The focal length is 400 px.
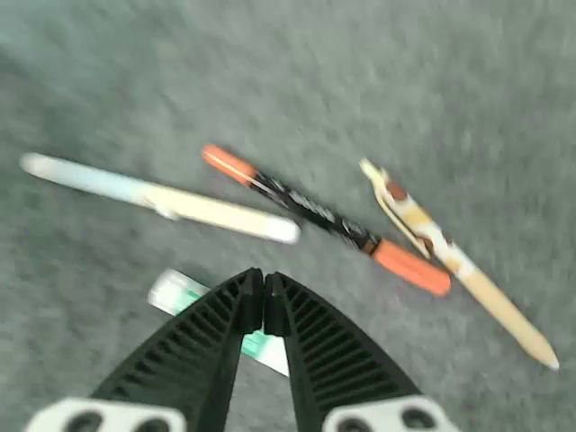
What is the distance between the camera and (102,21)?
0.219 m

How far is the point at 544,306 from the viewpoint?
20.8 cm

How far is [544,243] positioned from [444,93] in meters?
0.093

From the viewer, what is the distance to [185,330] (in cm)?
10.2

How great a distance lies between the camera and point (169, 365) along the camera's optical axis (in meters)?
0.088

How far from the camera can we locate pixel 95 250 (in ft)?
0.697

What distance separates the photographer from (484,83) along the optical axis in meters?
0.213

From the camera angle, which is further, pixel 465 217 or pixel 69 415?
pixel 465 217

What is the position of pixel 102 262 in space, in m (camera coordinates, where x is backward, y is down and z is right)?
(-0.212, 0.024, -0.101)

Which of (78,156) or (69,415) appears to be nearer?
(69,415)

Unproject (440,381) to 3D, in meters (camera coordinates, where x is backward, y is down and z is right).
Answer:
(-0.209, 0.084, 0.074)

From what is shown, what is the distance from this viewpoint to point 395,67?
21.5 cm

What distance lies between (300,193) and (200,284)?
6.9 cm

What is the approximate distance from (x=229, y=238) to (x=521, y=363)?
0.536 feet

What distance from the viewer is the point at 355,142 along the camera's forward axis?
0.213 metres

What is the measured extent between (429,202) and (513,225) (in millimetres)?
44

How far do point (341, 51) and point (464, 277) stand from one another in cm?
13.3

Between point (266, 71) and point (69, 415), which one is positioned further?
point (266, 71)

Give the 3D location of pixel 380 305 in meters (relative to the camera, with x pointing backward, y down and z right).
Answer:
(-0.210, 0.046, 0.043)

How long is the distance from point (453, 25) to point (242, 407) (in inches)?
8.98

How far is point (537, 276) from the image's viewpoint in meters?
0.209
